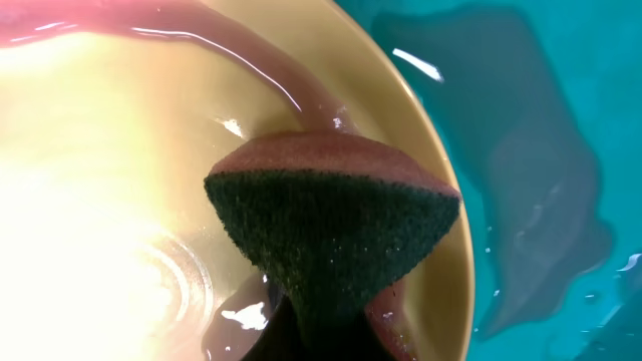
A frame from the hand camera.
When you look at this picture and think about how far things are from the camera, which would you say is nearer, the spot at <551, 327> or the dark sponge near <331, 226>? -> dark sponge near <331, 226>
What depth would a depth sensor at the camera report for the spot at <93, 185>? (in centimeters) -> 8.8
Which is the far one, the spot at <318, 283> or the tray floor near <543, 150>? -> tray floor near <543, 150>
Let me know the depth of the spot at <143, 95>. (in centimeters) -> 8.3
